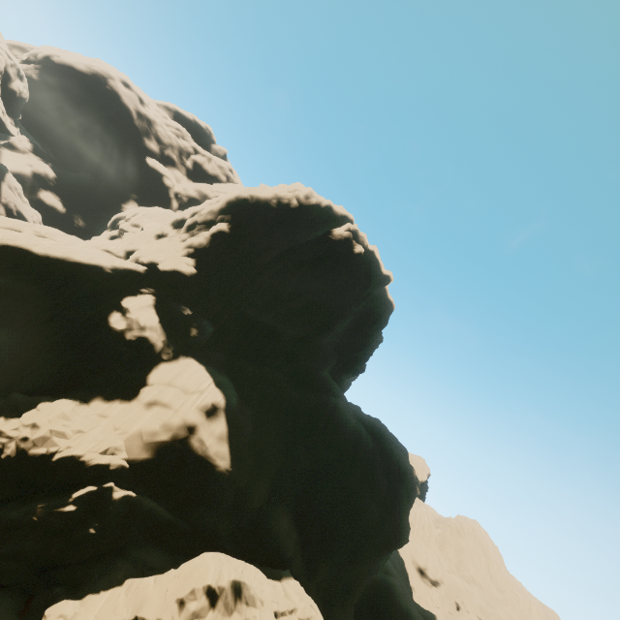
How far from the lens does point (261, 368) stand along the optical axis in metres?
35.3

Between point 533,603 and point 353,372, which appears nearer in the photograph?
point 353,372

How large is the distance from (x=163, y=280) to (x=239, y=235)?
8.77 meters

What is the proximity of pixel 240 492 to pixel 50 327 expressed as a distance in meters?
19.8

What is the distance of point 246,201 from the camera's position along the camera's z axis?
108 ft

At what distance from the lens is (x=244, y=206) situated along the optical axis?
33.0 m

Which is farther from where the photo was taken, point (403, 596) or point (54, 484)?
point (403, 596)

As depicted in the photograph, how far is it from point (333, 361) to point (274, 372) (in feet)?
30.4

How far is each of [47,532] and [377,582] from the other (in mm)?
38770

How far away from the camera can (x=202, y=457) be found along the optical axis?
2352cm

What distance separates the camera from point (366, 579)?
113 ft

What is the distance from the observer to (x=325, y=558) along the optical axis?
99.1 ft

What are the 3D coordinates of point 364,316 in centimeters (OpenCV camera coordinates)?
(840, 97, 4759)

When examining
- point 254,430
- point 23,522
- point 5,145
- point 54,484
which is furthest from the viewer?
point 5,145

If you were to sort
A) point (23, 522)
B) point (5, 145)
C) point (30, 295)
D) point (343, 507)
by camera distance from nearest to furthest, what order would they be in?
point (23, 522) → point (30, 295) → point (343, 507) → point (5, 145)

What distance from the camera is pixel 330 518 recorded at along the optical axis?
31.6 m

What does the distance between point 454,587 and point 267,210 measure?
85.6 m

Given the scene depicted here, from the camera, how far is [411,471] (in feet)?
132

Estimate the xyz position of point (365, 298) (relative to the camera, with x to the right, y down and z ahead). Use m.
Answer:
(8.05, -1.61, 44.81)

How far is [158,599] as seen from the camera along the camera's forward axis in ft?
56.1

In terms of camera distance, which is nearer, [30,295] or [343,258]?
[30,295]

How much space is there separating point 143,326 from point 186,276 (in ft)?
22.4

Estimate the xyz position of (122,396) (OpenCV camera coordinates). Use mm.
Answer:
(-14031, 6490, 23203)
